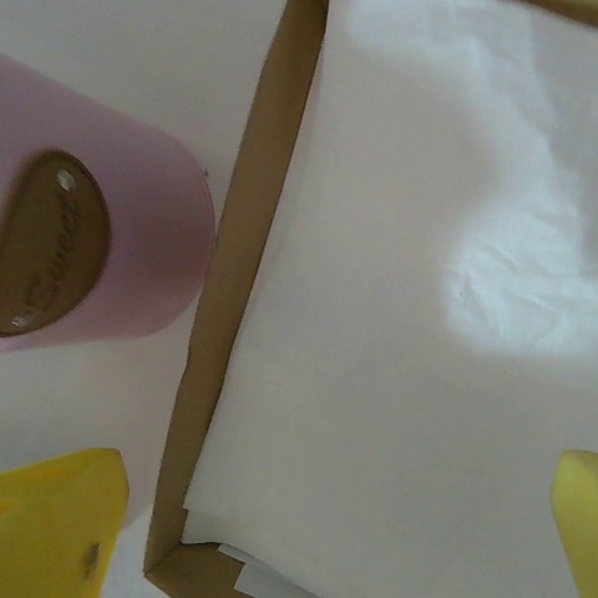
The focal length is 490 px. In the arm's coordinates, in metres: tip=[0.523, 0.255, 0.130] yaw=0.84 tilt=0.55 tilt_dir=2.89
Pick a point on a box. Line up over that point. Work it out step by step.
Box: pixel (189, 572)
Going straight down, the gripper lands at: (400, 401)
Error right in the image ≈ -0.074 m
Error up in the image ≈ -0.064 m
Image right, in the arm's axes = (cos(yaw), sin(yaw)) = (cos(0.84), sin(0.84)) = (0.667, 0.745)
Image up, in the arm's axes = (-sin(yaw), cos(yaw)) = (-0.745, 0.667)
Move = error right × image right + error up × image up = -0.074 × (0.667, 0.745) + (-0.064) × (-0.745, 0.667) = (-0.002, -0.098) m
Goal = tip + move = (0.523, 0.255) + (-0.002, -0.098) = (0.521, 0.157) m
Distance to move = √((-0.002)² + (-0.098)²) = 0.098 m
Lined up before moving (within 0.02 m)? 0.098 ≥ 0.02, so no
